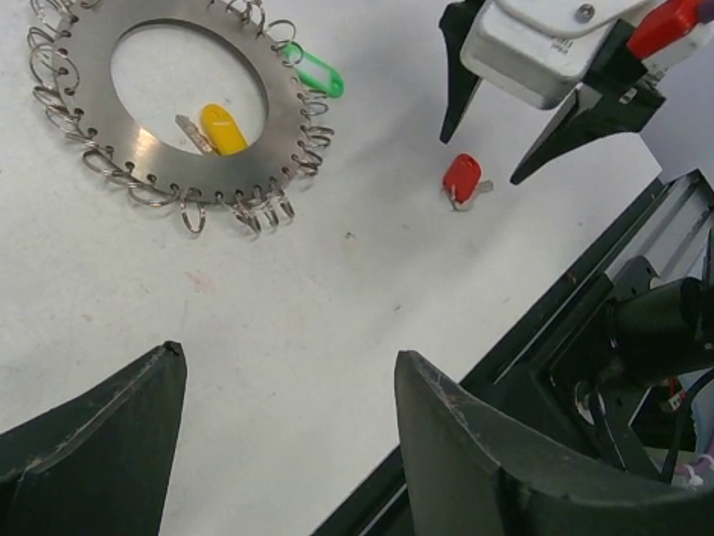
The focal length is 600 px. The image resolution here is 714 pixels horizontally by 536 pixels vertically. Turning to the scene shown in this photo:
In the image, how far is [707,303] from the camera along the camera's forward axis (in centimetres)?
37.1

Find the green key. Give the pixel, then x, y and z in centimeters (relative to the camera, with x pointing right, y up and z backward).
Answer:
[317, 72], at (-2.5, 12.2, -38.0)

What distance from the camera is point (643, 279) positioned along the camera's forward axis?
509 millimetres

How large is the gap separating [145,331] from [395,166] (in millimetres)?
203

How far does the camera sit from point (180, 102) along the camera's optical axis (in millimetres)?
311

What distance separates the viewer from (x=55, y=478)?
0.073m

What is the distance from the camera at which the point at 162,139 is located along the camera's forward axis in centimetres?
29.6

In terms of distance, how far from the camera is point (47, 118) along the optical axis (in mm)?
264

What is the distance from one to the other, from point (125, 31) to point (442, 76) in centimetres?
24.5

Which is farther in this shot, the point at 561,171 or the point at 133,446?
the point at 561,171

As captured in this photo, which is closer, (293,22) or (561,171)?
(293,22)

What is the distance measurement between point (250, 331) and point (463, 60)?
0.493ft

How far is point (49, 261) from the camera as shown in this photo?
240mm

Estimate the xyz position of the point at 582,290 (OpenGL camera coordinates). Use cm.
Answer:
(16.9, -1.7, -46.7)

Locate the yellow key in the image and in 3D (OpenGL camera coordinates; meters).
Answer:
(221, 127), at (-0.072, 0.074, -0.315)

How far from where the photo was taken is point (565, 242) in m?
0.474

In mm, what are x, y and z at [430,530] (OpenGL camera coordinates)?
(13, -46, -104)

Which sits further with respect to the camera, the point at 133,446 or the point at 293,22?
the point at 293,22

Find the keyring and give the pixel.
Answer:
(160, 171)

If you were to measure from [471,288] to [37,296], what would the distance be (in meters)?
0.256
